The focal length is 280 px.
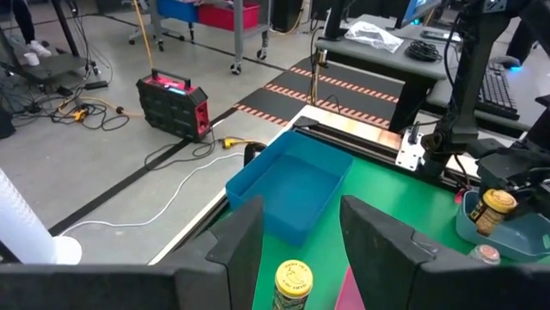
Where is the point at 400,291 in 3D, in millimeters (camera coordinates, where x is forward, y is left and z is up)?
(63, -28, -31)

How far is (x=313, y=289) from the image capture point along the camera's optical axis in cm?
46.7

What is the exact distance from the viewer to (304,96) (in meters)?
2.841

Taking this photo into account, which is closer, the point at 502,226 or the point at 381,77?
the point at 502,226

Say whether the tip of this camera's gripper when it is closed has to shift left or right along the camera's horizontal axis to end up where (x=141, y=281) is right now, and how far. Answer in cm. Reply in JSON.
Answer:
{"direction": "left", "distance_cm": 2.7}

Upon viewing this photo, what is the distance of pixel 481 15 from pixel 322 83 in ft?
8.538

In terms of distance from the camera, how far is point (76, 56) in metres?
2.884

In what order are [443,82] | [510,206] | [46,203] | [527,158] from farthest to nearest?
[46,203]
[443,82]
[510,206]
[527,158]

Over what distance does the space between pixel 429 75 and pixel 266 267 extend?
31.36 inches

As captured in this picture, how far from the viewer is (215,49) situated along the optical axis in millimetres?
3690

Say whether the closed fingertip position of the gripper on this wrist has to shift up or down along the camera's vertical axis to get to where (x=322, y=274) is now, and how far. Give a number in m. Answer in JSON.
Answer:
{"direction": "down", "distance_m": 0.186}

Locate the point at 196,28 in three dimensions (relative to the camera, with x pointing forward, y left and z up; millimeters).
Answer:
(4291, 1257, 1992)

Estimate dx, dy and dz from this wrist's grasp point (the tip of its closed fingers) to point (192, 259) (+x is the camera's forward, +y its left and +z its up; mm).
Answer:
(-50, 28, -3)

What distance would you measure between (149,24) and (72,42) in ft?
4.549

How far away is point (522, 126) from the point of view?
0.844 metres

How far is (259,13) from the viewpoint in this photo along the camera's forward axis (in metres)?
3.276

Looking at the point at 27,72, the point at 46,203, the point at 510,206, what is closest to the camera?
the point at 510,206

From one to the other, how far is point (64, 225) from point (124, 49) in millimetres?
2701

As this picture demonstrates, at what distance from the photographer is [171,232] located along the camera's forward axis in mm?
1516

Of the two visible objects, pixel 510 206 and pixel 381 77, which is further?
pixel 381 77

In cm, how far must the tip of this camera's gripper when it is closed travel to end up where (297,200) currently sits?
51.5

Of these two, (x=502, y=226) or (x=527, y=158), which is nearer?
(x=527, y=158)

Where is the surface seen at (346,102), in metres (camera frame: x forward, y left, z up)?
(2.748, -0.683, 0.540)

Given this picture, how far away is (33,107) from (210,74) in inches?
63.16

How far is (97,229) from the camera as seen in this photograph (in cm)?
149.8

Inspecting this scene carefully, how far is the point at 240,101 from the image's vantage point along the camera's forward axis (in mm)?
2680

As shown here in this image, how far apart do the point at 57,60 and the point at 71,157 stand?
1509mm
